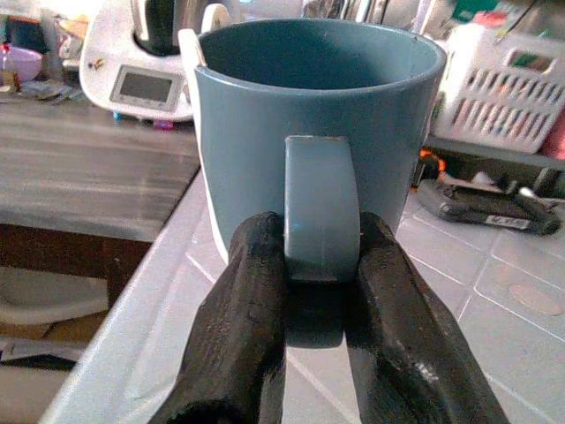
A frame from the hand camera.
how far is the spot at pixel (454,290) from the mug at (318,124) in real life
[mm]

299 millimeters

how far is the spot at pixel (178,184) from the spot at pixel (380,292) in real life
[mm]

401 millimeters

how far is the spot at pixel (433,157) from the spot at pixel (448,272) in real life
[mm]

250 millimeters

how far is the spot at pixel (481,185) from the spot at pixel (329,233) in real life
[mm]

573 millimeters

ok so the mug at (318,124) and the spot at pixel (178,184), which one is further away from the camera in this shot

The spot at pixel (178,184)

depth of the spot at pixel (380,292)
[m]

0.064 meters

